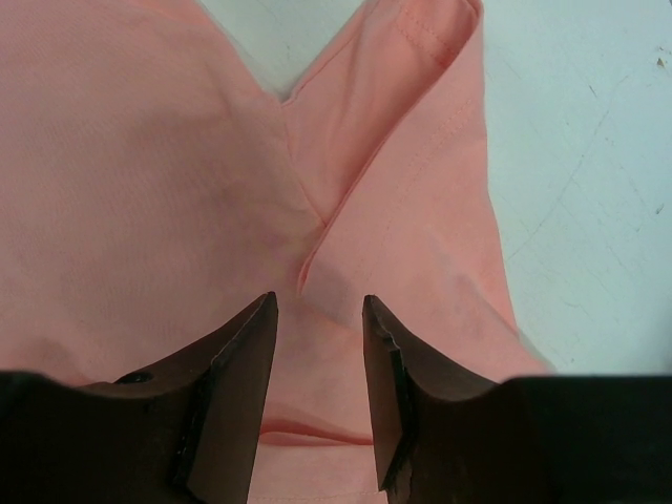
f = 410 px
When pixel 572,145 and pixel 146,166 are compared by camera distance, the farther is pixel 572,145.
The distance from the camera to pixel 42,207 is 6 in.
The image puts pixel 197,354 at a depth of 4 in.
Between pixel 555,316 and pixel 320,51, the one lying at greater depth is pixel 555,316.
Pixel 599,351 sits 10 in from the camera.
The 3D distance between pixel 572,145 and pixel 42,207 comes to 9 in.
